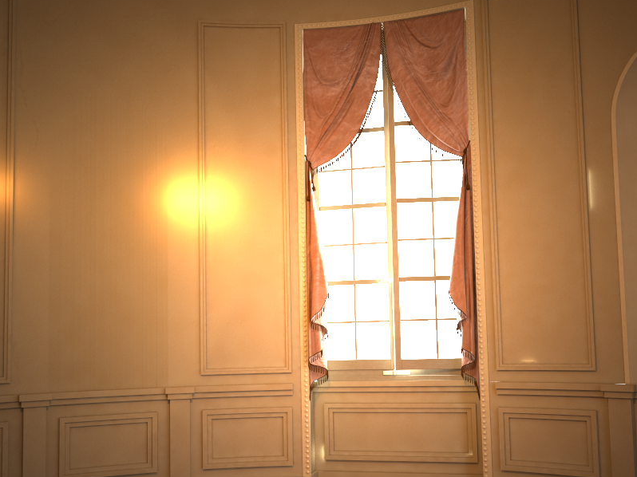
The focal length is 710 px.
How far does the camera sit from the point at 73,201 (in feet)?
17.4

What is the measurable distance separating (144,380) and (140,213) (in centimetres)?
127

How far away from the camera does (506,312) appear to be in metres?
5.05

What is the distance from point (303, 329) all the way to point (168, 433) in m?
1.29

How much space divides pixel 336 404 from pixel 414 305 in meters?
1.02

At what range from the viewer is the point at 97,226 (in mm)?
5365

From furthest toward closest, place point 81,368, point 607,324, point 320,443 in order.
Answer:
point 320,443
point 81,368
point 607,324

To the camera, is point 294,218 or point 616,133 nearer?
point 616,133

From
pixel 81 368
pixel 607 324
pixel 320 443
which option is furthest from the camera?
pixel 320 443

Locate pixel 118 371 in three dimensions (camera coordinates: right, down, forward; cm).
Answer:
(-149, 99, 526)

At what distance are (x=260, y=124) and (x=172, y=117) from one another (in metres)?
0.69

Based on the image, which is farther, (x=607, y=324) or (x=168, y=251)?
(x=168, y=251)

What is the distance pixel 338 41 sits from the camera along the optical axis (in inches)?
227

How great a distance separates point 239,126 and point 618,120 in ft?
9.23

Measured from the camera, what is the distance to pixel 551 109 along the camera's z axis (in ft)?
16.5

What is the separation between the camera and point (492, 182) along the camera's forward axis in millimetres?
5205

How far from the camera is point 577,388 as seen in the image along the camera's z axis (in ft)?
15.3

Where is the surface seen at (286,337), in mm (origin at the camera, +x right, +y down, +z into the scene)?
(-245, 768, 5480)

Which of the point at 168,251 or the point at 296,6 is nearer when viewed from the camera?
the point at 168,251

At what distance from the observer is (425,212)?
18.2ft

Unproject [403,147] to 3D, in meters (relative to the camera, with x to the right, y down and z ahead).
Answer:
(0.68, -0.72, 5.66)

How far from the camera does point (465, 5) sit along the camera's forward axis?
18.0 feet

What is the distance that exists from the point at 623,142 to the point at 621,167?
177 mm
